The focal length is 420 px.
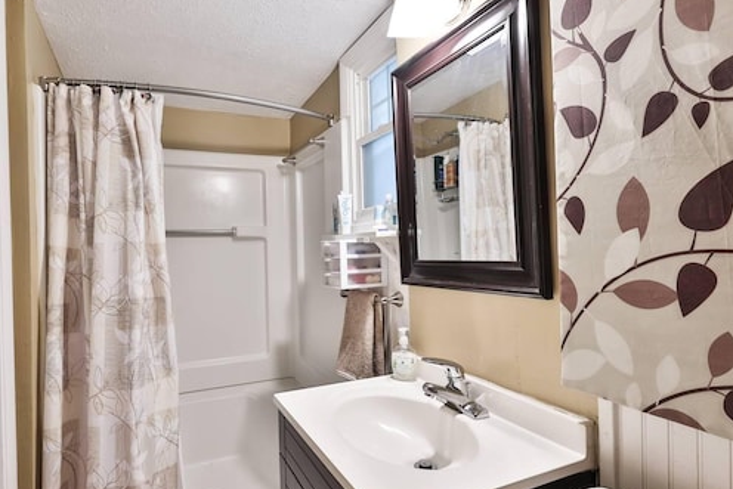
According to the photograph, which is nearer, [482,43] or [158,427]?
[482,43]

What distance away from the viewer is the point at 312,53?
188 cm

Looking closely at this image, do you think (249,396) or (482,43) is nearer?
(482,43)

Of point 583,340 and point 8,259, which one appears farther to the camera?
point 8,259

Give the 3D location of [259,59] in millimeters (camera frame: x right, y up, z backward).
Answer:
(-499, 848, -1913)

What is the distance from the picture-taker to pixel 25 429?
126 centimetres

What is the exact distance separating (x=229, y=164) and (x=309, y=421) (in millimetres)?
1930

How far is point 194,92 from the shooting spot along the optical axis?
1.68 m

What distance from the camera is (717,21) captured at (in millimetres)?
640

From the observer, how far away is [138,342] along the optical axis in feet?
4.87

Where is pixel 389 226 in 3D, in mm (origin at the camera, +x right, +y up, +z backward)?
(78, 63, -1542)

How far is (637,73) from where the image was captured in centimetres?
73

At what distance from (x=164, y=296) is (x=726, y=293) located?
1.63 meters

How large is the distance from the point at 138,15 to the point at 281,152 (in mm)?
1282

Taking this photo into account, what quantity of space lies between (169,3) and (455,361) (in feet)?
5.11

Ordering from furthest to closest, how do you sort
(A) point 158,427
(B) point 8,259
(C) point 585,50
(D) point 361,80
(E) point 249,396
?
(E) point 249,396 → (D) point 361,80 → (A) point 158,427 → (B) point 8,259 → (C) point 585,50

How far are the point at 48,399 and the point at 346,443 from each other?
111 cm

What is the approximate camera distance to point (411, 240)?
1382 mm

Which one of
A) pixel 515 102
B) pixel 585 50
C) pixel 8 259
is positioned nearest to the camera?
pixel 585 50

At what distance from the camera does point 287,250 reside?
8.96 ft

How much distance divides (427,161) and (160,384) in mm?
1305

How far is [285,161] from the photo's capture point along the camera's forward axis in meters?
2.66

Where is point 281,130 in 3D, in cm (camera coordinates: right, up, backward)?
(-57, 75, -274)
